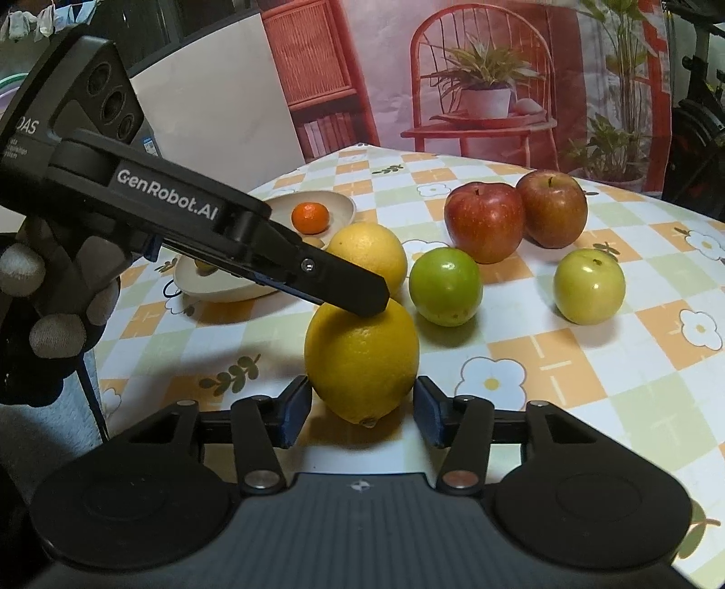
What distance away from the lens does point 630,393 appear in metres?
0.131

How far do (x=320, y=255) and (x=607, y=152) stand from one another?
110.9 cm

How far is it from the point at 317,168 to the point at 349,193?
0.183 m

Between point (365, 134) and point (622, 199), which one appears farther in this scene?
point (365, 134)

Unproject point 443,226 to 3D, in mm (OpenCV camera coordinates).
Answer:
(78, -69, 307)

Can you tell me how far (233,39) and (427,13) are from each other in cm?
69.6

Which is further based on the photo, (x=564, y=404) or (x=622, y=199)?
(x=622, y=199)

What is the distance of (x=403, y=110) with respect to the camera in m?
0.779

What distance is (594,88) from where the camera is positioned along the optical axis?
657 mm

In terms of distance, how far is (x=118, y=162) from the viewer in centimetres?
7.3

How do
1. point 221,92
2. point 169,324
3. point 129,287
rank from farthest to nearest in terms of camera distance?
point 221,92, point 129,287, point 169,324

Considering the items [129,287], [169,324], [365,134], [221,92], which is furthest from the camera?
[221,92]

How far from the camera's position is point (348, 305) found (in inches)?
4.99

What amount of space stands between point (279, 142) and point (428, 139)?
0.570m

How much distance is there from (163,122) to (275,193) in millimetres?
992

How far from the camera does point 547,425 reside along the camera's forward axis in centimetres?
7.3

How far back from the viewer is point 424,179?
41.4 cm

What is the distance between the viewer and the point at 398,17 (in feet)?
2.015

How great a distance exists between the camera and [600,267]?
15.4cm

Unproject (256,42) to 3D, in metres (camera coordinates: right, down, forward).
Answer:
(-0.357, -0.882, 0.873)

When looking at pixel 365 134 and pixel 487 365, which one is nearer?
pixel 487 365

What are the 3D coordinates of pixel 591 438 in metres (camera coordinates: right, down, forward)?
(0.055, 0.033, 0.062)

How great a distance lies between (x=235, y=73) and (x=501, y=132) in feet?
2.997
